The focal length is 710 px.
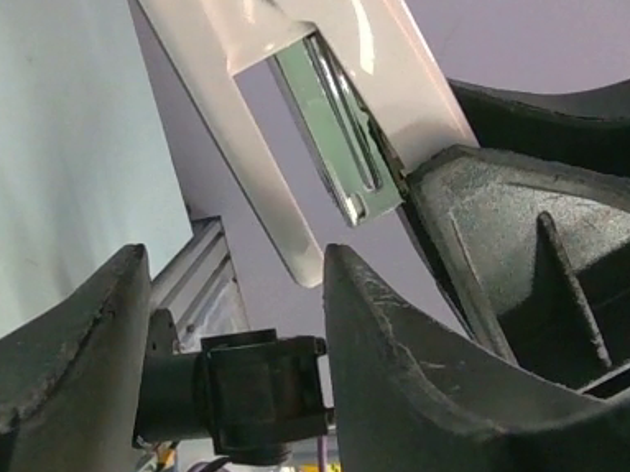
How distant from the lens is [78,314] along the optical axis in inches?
4.01

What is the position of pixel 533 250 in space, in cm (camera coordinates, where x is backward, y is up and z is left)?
(-16.9, -0.3, -5.0)

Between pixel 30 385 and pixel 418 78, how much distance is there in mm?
93

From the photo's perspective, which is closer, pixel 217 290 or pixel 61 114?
pixel 61 114

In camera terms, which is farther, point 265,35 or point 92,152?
point 92,152

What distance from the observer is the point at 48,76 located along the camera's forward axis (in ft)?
1.651

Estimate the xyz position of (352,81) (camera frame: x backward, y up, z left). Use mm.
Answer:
(-134, 30, -7)

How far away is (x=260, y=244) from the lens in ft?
2.708

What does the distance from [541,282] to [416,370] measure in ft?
0.336

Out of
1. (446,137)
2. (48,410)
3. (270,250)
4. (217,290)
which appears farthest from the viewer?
(270,250)

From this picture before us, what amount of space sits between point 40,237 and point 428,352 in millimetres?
425

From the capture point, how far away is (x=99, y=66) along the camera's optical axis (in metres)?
0.587

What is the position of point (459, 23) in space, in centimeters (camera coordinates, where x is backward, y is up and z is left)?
(-70.9, 21.4, -14.4)

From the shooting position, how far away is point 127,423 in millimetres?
116

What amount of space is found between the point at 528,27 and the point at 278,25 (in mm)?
640

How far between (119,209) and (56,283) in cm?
12.2

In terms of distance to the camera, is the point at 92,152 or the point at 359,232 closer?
the point at 92,152

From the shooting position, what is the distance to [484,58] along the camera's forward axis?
0.718 meters

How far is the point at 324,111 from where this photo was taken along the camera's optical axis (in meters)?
0.142

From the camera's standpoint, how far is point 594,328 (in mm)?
182

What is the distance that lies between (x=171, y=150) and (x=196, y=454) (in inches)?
13.24

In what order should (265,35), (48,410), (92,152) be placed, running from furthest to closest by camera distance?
1. (92,152)
2. (265,35)
3. (48,410)

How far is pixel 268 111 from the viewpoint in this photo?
20.82 inches
